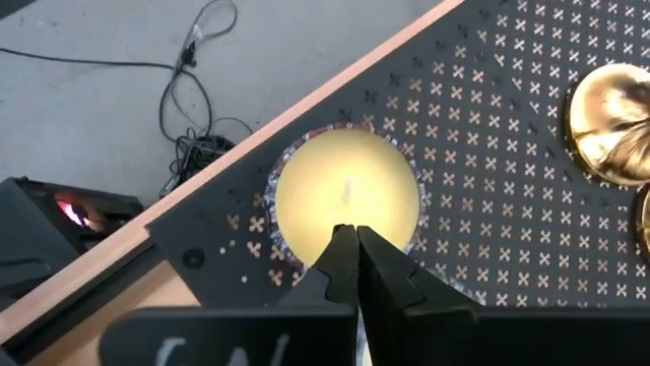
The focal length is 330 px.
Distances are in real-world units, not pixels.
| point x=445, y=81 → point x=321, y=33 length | 1117 mm |
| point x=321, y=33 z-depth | 1168 mm |
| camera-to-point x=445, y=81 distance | 169 mm |
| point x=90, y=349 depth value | 255 mm |
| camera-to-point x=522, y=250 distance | 167 mm |
